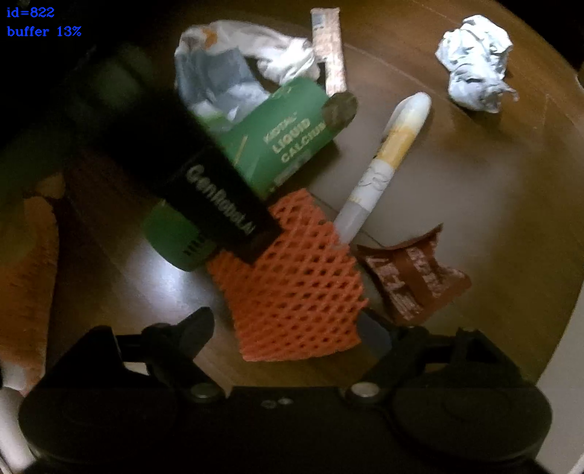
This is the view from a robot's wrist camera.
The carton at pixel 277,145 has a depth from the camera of 150 mm.
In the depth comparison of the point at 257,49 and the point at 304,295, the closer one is the point at 304,295.
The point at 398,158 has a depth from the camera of 176 mm.
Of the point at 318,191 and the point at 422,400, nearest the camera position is the point at 422,400.
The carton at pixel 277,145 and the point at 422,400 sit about 142 mm from each other.
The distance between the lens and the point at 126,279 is 211 mm.
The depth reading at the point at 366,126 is 187 mm.
